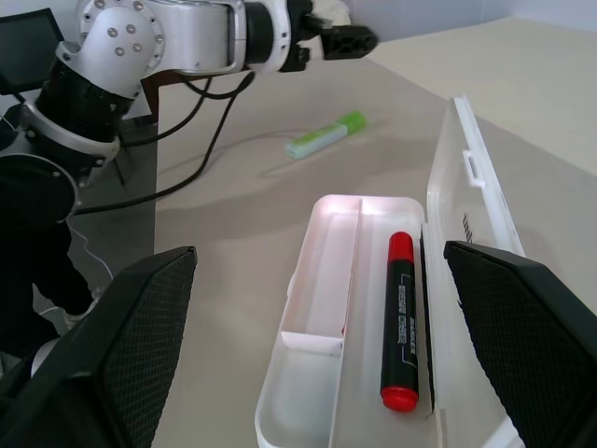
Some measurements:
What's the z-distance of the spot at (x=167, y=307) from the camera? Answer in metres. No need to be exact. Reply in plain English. The estimated depth of the spot at (x=167, y=307) from the camera is 0.08 m.
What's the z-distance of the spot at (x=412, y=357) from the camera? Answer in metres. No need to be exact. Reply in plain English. The estimated depth of the spot at (x=412, y=357) from the camera is 0.19 m.
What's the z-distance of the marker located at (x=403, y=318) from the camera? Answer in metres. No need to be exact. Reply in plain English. The estimated depth of the marker located at (x=403, y=318) from the camera is 0.21 m.
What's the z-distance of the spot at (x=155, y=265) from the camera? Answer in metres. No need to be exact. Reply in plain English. The estimated depth of the spot at (x=155, y=265) from the camera is 0.08 m.
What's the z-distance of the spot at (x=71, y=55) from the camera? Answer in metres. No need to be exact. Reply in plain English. The estimated depth of the spot at (x=71, y=55) from the camera is 0.24 m.
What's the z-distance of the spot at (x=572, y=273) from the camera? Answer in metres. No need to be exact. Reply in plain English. The estimated depth of the spot at (x=572, y=273) from the camera is 0.25 m.
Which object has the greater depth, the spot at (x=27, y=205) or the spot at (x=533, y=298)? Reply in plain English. Checking the spot at (x=27, y=205) against the spot at (x=533, y=298), the farther from the camera turns out to be the spot at (x=27, y=205).
